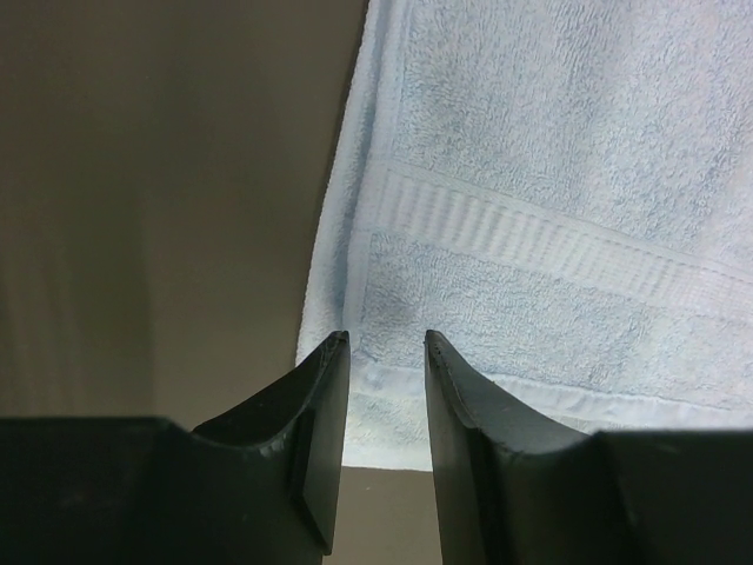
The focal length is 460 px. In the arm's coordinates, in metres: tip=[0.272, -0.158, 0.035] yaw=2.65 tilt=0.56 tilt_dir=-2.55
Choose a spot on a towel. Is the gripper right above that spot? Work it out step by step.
Towel: pixel (539, 197)
Going straight down, the gripper lands at: (369, 313)
Offset right in the picture ≈ 0.062 m
Offset up in the picture ≈ 0.041 m
Picture right, in the arm's axes = (cos(yaw), sin(yaw)) = (cos(2.65), sin(2.65)) = (-0.882, 0.472)
Picture up, in the arm's axes = (-sin(yaw), cos(yaw)) = (-0.472, -0.882)
Move = offset right * picture right + offset up * picture up = 0.062 * (-0.882, 0.472) + 0.041 * (-0.472, -0.882) = (-0.074, -0.007) m
Goal = tip + move = (0.272, -0.158) + (-0.074, -0.007) = (0.198, -0.165) m
Length of the move = sqrt((-0.074)^2 + (-0.007)^2) = 0.074 m
Lined up (within 0.02 m)? 0.074 >= 0.02, so no
